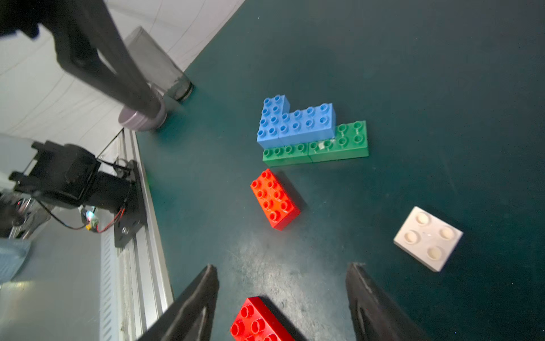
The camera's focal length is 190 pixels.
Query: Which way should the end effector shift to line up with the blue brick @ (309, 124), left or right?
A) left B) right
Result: B)
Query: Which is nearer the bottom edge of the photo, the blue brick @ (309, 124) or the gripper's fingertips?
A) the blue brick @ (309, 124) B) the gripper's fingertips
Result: B)
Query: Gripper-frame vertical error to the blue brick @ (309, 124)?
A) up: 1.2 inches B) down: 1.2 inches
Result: A)
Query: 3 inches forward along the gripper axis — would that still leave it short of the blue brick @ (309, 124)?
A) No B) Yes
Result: B)
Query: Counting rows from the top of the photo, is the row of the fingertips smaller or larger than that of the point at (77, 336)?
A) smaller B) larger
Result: A)
